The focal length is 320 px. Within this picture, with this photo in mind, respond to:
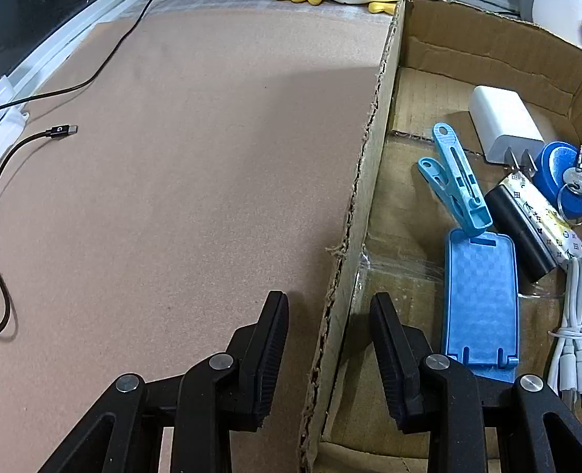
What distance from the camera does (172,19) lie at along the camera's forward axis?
0.936 ft

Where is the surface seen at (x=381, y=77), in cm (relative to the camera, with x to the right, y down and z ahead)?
(3.5, -6.2, 11.1)

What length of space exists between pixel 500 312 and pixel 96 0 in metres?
0.599

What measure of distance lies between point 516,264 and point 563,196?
0.182ft

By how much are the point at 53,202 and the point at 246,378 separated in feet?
0.636

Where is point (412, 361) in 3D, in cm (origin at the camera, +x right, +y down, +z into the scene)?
(3.2, 3.5, 7.9)

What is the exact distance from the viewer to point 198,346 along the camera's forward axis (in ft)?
0.436

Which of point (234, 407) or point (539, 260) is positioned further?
point (539, 260)

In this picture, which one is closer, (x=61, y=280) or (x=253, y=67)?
(x=61, y=280)

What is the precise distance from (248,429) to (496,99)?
7.94 inches

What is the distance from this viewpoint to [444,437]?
0.172 ft

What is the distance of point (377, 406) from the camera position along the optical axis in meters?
0.110

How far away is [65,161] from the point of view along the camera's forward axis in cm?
19.5

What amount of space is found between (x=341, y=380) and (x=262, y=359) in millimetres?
48

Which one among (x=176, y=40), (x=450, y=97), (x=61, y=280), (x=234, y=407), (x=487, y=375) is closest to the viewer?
(x=234, y=407)

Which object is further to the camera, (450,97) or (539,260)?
(450,97)

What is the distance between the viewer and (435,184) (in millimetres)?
144

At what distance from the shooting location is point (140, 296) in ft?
0.477

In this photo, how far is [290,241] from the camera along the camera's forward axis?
152 millimetres

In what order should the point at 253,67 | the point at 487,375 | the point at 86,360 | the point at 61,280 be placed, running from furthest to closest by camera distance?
1. the point at 253,67
2. the point at 61,280
3. the point at 86,360
4. the point at 487,375

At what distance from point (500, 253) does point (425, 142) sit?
3.13 inches

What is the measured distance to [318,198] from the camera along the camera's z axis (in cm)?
16.2

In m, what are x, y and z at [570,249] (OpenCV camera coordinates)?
(0.142, 0.010, 0.118)
